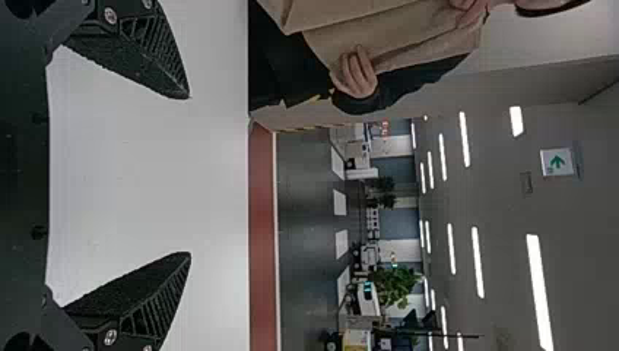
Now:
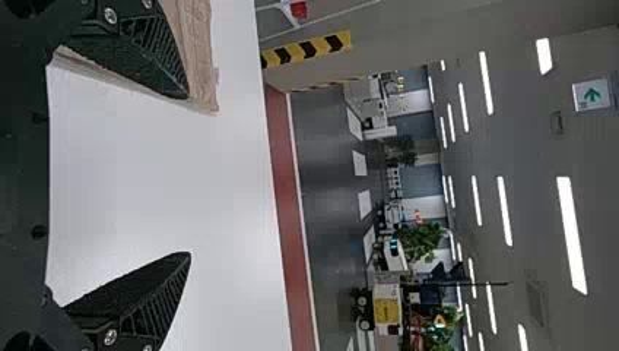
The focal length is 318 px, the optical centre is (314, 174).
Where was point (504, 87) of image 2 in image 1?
[481, 142]
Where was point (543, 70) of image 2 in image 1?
[515, 134]
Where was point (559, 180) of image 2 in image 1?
[529, 238]
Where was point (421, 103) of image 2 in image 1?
[403, 147]
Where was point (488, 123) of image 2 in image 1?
[464, 175]
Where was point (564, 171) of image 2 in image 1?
[534, 230]
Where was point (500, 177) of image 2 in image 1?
[474, 228]
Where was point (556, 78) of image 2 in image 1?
[527, 142]
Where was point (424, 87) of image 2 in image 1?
[406, 132]
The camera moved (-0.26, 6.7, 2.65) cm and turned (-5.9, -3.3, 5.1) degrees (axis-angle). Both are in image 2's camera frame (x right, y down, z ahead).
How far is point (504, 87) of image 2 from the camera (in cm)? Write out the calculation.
Match in image 1: (481, 142)
Lens distortion: small
Without the rotation = (481, 142) rotated by (5.9, 3.3, -5.1) degrees = (503, 90)
Shift in y = 90 − 87 = 3 px, too small to triangulate
Depth ≈ 506.1 cm
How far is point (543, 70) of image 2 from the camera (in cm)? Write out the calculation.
Match in image 1: (515, 134)
Lens distortion: small
Without the rotation = (515, 134) rotated by (5.9, 3.3, -5.1) degrees = (540, 78)
Shift in y = 78 − 70 = 8 px, too small to triangulate
Depth ≈ 353.9 cm
